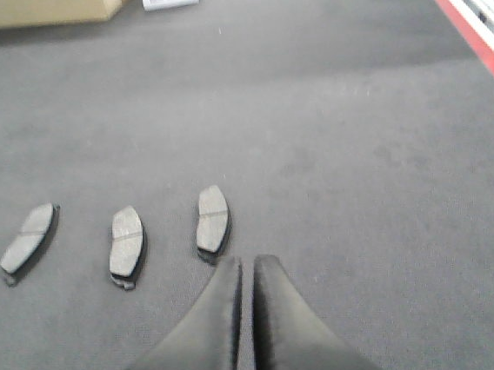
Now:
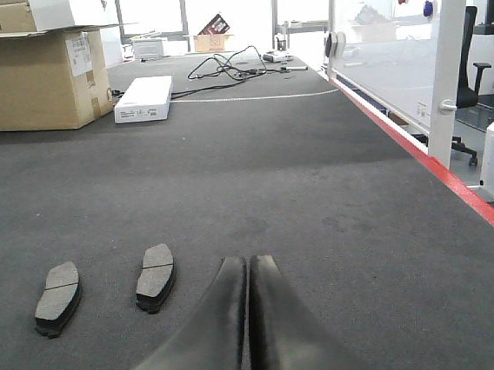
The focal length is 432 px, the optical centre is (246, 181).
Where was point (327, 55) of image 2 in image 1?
out of view
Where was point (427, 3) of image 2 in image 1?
out of view
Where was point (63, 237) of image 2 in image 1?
[117, 172]
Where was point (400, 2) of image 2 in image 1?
out of view
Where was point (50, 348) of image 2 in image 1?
[128, 301]
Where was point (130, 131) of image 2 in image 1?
[162, 22]
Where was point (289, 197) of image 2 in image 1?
[338, 118]
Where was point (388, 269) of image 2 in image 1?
[442, 217]
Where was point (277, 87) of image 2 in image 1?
out of view
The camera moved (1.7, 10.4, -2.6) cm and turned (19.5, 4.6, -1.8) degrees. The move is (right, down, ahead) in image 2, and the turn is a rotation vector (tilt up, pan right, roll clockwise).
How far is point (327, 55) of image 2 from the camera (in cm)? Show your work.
Match in image 1: out of view, so can't triangulate
Depth ~ 181.7 cm
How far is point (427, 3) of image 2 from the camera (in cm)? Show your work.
Match in image 1: out of view, so can't triangulate
Depth ~ 80.3 cm
